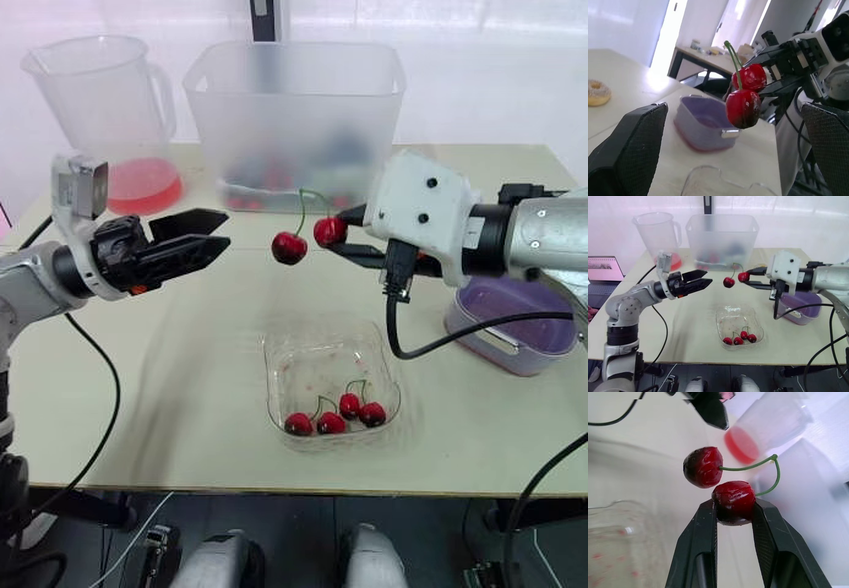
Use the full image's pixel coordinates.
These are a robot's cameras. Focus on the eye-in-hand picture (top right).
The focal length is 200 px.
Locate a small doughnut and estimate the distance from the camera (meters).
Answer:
(591, 92), 0.437 meters

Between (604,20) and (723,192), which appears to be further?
(604,20)

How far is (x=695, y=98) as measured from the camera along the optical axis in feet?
1.761

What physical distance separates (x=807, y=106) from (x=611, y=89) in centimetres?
55.7

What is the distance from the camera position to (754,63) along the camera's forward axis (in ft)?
0.649

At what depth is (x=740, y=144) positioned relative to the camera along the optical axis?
545 millimetres

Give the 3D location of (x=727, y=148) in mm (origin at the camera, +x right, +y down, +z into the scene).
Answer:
(23, 129, 502)

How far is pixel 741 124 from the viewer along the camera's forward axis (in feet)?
0.484

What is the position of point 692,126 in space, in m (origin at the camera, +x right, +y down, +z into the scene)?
(-0.055, 0.061, 0.426)

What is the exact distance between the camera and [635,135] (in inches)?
2.57

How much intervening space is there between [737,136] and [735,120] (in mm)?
337

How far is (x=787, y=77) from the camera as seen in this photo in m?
0.210

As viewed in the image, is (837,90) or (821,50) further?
(837,90)

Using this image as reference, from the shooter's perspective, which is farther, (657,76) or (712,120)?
(657,76)

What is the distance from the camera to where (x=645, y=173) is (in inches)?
2.81

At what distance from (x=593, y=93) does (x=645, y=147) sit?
447 mm

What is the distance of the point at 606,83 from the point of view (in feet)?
1.832
